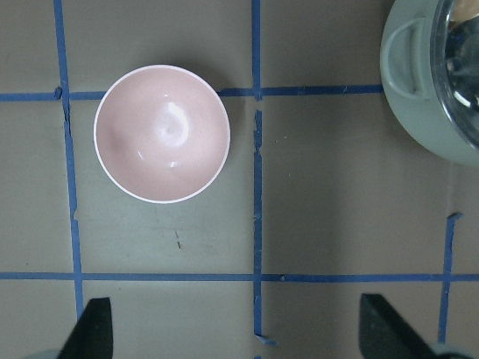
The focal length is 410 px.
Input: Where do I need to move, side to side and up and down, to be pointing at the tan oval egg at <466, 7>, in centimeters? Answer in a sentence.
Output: Adjust 24.9 cm to the right and 18.2 cm up.
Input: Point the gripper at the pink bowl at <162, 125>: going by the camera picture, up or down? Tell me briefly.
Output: Up from the camera's view.
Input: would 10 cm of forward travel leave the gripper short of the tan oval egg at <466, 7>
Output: yes
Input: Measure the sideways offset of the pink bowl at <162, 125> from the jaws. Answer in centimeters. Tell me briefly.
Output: About 6.3 cm to the left.
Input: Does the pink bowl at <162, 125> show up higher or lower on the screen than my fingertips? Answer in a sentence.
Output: In the frame, the pink bowl at <162, 125> appears higher than the fingertips.
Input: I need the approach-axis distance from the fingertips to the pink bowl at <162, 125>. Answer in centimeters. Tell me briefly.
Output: 34.7 cm.
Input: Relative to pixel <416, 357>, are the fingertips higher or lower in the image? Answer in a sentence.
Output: In the image, the fingertips appear higher than pixel <416, 357>.
